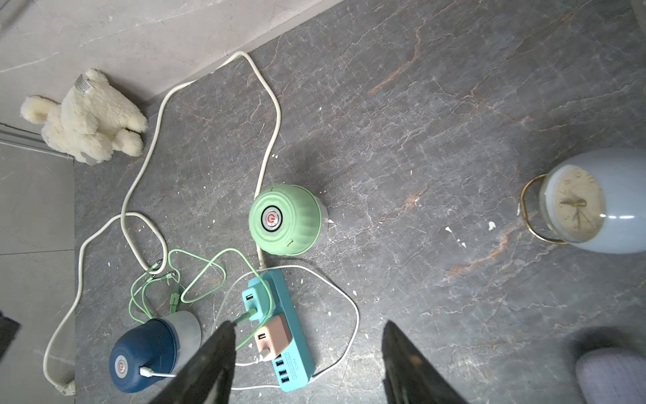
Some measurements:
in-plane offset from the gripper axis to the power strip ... Left 0.03 meters, then down 0.25 meters
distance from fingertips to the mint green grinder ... 0.17 meters
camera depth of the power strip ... 0.32 meters
